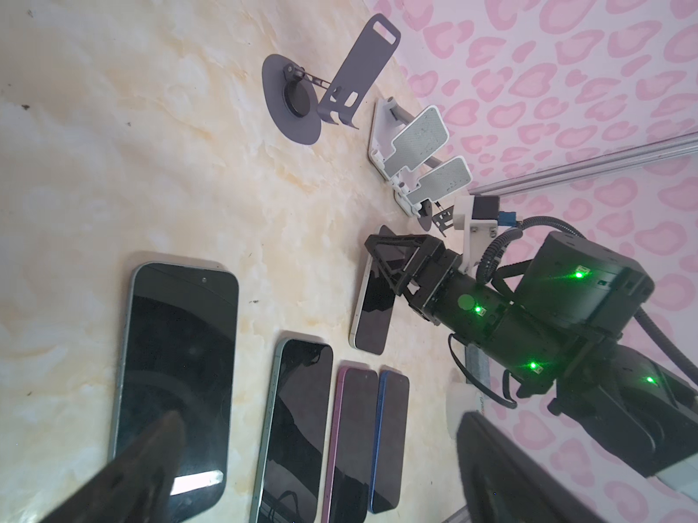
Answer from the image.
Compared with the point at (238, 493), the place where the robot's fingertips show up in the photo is higher.
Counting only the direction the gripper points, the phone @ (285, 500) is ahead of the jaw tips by 2.6 in.
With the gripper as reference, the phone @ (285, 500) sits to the left.
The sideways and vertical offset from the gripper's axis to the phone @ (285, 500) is 1.1 in to the left and 7.1 in down.
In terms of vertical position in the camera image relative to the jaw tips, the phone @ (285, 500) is further down.
